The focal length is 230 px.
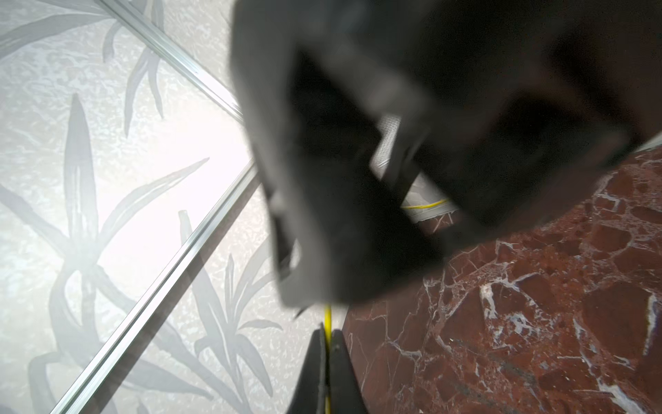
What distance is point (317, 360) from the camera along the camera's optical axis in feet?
0.243

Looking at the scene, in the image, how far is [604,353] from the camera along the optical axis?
0.762 ft

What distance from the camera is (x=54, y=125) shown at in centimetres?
41.7

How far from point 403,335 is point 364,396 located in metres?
0.121

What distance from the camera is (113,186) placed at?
1.446 feet

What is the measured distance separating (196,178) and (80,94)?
244 mm

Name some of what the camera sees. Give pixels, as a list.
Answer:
- thin yellow cable [328, 319]

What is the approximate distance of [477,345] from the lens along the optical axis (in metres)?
0.322

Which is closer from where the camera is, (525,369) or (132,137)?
(525,369)

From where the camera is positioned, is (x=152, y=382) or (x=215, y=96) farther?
(x=215, y=96)

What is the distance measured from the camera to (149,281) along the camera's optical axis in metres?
0.430

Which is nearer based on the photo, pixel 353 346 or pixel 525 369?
pixel 525 369

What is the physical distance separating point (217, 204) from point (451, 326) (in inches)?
19.19

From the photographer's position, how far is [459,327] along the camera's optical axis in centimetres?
35.6

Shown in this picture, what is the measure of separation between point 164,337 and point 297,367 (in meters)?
0.278

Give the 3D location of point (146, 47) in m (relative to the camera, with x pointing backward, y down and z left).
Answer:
(-0.541, -0.346, 0.429)

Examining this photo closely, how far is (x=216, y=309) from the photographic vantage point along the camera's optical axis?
0.476 meters

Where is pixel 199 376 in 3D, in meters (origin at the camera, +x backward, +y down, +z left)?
(-0.431, 0.296, 0.242)
